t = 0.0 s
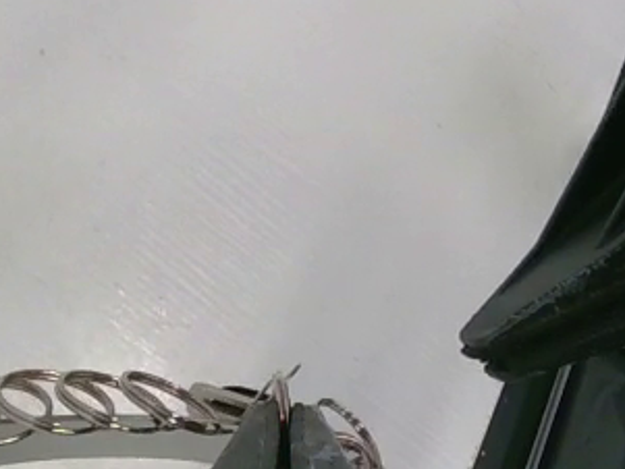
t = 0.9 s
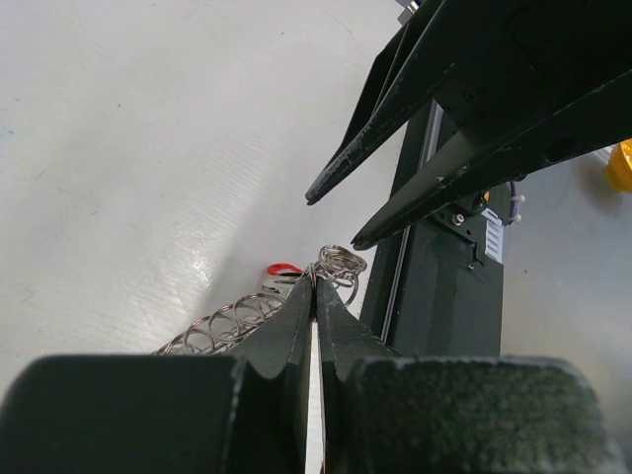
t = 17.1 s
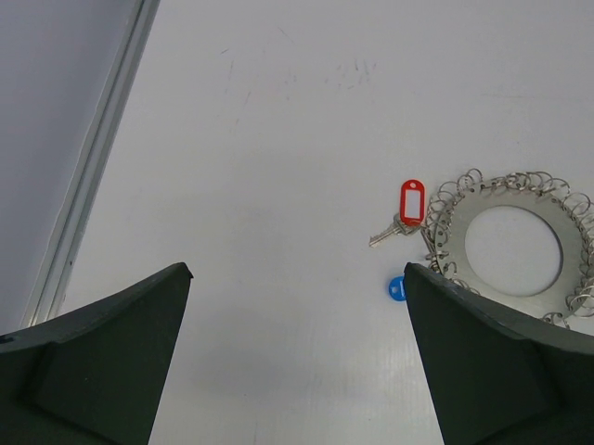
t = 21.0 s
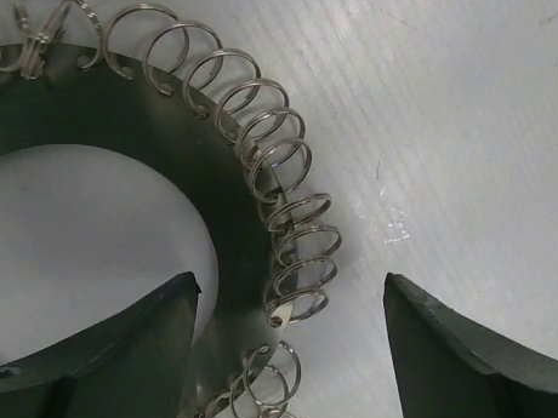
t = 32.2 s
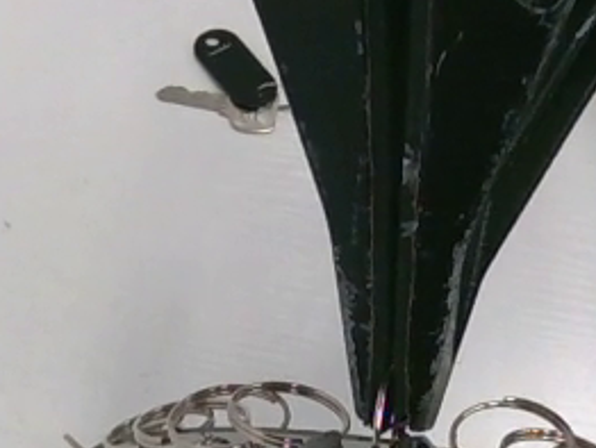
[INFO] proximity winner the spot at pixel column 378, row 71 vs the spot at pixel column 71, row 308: the spot at pixel column 378, row 71
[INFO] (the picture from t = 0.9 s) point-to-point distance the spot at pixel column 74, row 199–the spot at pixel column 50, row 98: 8.6 centimeters
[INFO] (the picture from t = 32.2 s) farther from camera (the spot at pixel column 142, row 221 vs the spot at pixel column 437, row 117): the spot at pixel column 142, row 221
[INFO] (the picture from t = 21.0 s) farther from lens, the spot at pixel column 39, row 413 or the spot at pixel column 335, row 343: the spot at pixel column 335, row 343
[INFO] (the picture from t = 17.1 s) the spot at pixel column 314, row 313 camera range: 32.4 centimeters
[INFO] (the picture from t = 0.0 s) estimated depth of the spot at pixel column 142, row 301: 32.2 centimeters
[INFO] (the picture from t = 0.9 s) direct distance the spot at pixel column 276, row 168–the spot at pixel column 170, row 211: 10.7 centimeters
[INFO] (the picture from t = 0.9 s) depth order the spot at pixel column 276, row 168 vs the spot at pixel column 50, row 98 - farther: the spot at pixel column 276, row 168
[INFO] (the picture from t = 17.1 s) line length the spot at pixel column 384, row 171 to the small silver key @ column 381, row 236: 6.9 centimeters
